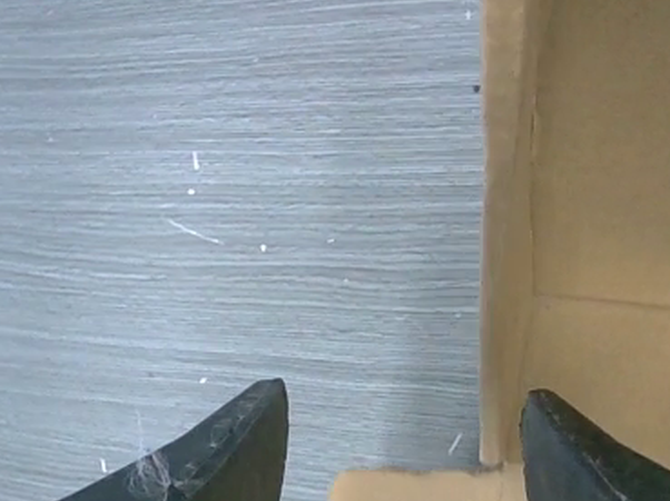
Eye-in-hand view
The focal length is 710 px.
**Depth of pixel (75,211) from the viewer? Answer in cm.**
Its depth is about 41.8 centimetres.

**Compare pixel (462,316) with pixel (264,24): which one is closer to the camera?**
Pixel (462,316), it seems.

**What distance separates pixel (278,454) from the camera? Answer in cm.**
14.0 centimetres, roughly.

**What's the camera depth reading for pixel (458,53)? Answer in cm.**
About 35.7 centimetres.

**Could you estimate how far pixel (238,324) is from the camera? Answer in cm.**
About 36.1 centimetres.

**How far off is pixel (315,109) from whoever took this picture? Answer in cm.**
The camera is 37.8 centimetres from pixel (315,109).

